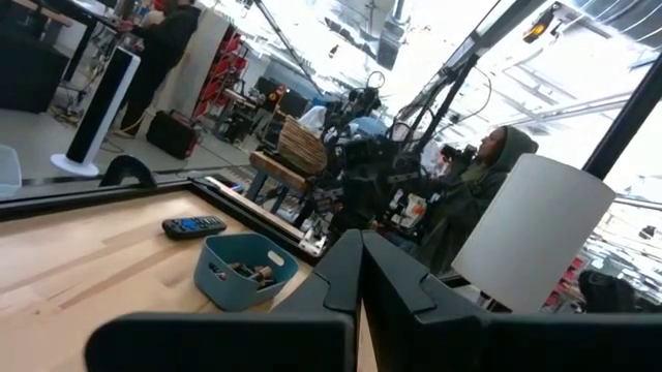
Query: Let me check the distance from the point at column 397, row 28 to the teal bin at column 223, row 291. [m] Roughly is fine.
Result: The distance is about 4.6 m.
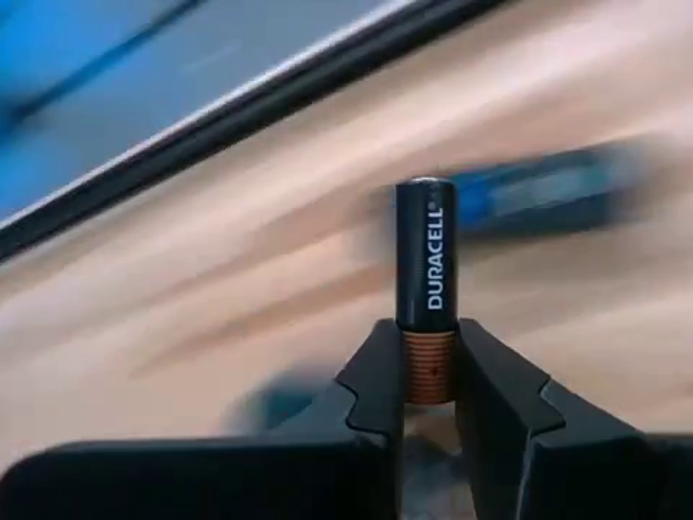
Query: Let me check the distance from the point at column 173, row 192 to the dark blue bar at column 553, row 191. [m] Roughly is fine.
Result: The distance is about 0.3 m.
